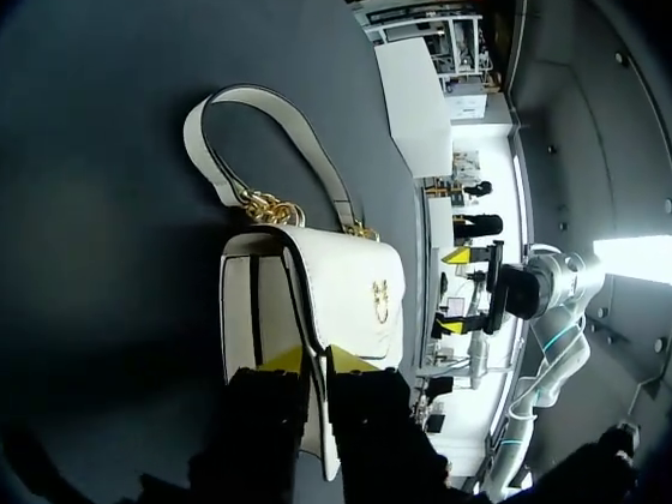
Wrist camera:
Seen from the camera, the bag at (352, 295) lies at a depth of 13.6 cm.
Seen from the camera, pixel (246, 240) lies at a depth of 11.6 cm.
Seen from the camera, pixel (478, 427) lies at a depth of 445.8 cm.
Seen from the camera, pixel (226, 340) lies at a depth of 11.6 cm.
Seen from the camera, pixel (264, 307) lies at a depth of 11.5 cm.
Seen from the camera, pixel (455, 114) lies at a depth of 436.6 cm.
